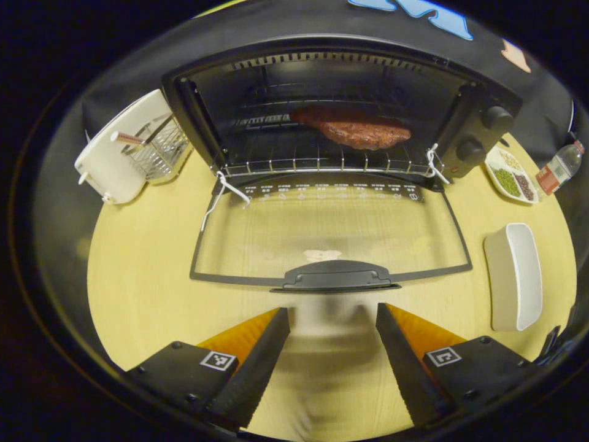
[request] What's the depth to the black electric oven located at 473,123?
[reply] 4.2 inches
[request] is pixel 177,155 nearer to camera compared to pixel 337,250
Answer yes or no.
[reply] No
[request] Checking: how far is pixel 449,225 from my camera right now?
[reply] 7.3 inches
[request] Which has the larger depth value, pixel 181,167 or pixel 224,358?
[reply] Pixel 181,167
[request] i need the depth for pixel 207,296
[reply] 7.5 inches
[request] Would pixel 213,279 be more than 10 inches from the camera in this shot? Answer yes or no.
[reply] No
